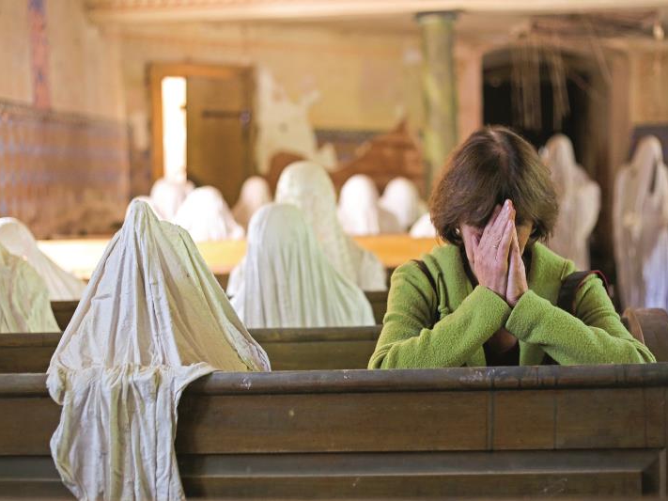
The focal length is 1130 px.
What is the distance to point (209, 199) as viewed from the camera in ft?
32.2

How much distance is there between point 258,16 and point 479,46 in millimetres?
4916

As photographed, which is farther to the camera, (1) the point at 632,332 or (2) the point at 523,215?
(1) the point at 632,332

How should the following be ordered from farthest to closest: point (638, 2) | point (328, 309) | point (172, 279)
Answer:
point (638, 2) > point (328, 309) > point (172, 279)

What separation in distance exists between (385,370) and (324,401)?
187 millimetres

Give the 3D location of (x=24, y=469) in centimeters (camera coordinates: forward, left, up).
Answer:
(292, 80, -57)

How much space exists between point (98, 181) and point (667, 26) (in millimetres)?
7232

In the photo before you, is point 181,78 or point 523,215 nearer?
point 523,215

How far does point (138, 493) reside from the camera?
2821 millimetres

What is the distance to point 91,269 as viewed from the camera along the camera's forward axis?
863cm

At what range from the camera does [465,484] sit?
2809mm

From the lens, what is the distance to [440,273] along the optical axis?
114 inches

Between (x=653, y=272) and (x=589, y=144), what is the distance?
5462 millimetres

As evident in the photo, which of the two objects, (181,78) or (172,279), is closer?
(172,279)

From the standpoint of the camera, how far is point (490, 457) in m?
2.83

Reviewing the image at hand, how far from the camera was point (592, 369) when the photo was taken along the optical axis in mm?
2738

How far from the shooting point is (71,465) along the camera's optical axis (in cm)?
287

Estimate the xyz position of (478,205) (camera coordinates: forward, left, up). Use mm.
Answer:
(2745, -352, 110)

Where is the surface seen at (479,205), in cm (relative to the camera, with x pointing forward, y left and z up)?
(274, -35, 11)

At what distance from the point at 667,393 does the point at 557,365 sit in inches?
11.2

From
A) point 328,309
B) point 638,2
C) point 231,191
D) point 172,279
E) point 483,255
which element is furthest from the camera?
point 231,191

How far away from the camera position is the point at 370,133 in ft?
48.1

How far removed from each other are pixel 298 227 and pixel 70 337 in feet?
8.23
